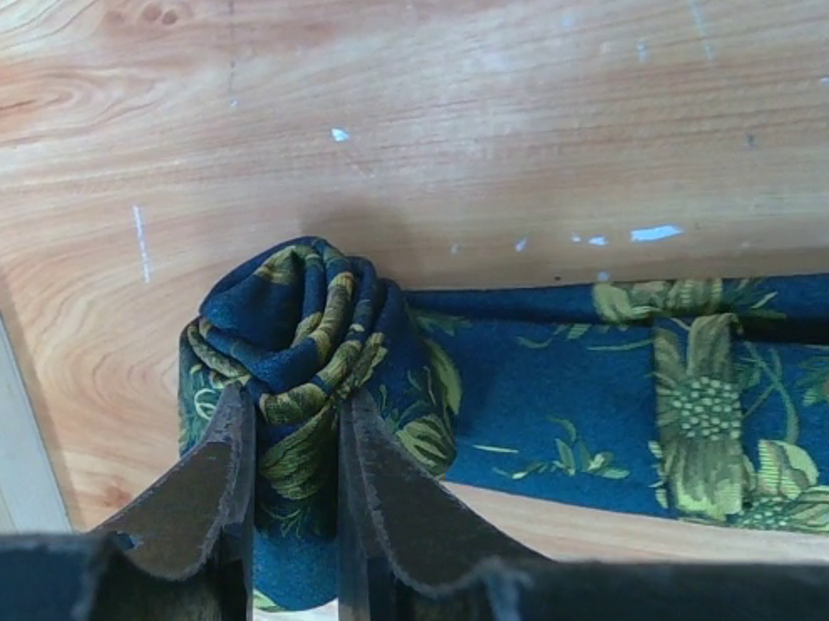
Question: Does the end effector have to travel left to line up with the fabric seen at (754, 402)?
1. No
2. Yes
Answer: 1

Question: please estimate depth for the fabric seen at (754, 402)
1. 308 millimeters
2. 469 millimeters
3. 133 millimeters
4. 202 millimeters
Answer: 3

